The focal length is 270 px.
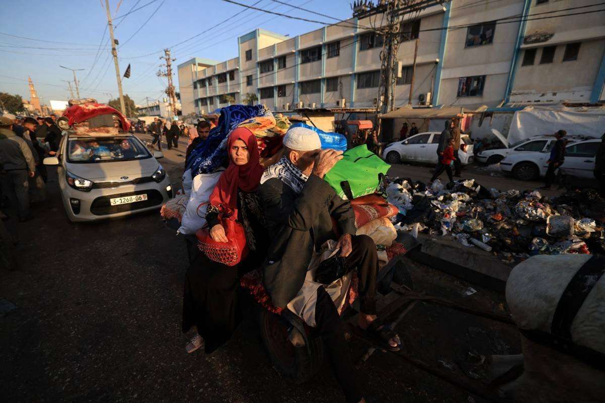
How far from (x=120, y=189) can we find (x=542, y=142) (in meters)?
13.3

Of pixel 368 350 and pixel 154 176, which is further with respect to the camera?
pixel 154 176

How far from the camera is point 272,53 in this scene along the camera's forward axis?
106 ft

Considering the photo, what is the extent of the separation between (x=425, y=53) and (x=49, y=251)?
24356mm

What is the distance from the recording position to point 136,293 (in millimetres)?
3242

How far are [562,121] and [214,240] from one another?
1817 cm

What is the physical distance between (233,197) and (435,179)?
26.0 ft

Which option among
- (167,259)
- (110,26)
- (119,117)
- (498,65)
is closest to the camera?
(167,259)

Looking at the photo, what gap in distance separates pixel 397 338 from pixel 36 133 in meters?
13.7

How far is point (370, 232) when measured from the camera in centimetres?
232

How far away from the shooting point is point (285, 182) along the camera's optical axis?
2059 mm

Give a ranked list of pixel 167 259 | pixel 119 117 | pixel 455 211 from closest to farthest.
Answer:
pixel 167 259 → pixel 455 211 → pixel 119 117

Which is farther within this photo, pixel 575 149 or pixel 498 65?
pixel 498 65

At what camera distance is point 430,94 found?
2045cm

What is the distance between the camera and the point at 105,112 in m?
6.86

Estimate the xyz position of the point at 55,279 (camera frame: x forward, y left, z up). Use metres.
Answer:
(3.50, 3.23, -1.03)

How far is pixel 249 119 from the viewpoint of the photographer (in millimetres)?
2885

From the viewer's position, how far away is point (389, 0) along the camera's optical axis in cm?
1684

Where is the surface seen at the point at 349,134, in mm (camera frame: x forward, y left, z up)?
(12070, -2132, 3044)

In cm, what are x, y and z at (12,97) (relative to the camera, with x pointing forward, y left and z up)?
(5319, 5773, 2075)

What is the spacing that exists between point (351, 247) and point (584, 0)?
74.3ft

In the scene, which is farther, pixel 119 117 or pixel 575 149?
pixel 575 149

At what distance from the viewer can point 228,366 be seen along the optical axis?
7.45 feet
